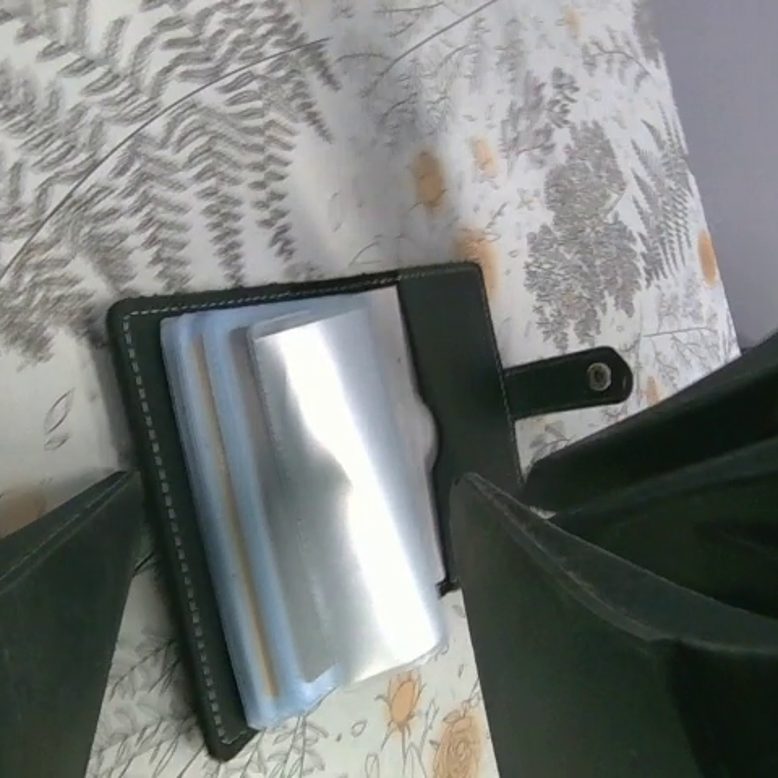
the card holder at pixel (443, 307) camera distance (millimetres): 232
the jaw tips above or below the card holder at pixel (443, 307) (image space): below
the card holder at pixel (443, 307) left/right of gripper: right
